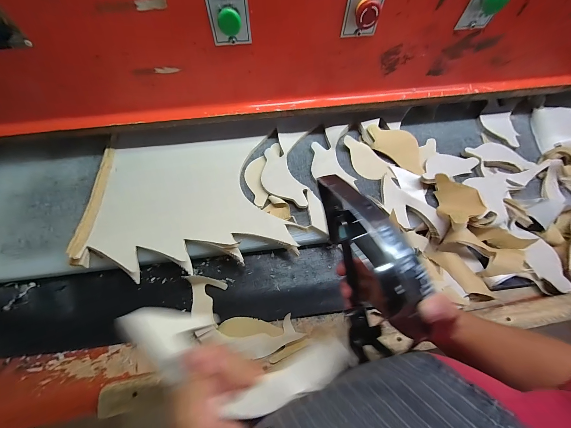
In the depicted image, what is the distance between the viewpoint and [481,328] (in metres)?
0.283

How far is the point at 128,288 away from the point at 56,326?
125 mm

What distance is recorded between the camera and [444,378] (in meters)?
0.196

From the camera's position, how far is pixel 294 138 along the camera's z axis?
0.578 meters

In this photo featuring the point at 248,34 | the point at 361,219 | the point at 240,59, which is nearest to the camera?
the point at 361,219

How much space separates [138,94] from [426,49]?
1.848ft

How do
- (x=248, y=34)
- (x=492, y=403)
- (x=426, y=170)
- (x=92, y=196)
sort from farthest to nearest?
1. (x=426, y=170)
2. (x=92, y=196)
3. (x=248, y=34)
4. (x=492, y=403)

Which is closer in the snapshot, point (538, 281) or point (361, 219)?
point (361, 219)

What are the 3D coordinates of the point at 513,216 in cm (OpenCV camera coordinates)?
(48.5, 0.5, 51.0)

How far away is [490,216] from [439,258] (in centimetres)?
12.3

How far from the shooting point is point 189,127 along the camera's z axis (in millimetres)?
514

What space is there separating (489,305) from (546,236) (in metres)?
0.208

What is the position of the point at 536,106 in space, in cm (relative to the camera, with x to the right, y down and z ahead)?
(64.1, -27.5, 61.3)

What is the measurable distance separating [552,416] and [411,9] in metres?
0.521

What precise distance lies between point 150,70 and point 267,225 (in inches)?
13.84

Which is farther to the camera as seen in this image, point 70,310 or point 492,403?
point 70,310

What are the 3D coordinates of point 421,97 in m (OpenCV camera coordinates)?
(0.309, -0.265, 0.543)

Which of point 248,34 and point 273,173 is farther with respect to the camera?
point 273,173

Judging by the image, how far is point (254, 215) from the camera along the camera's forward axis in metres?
0.492

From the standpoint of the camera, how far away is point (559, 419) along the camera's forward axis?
161 millimetres

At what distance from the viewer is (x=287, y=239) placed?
461 mm

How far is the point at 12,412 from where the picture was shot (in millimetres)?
375

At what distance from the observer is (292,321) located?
44.2cm
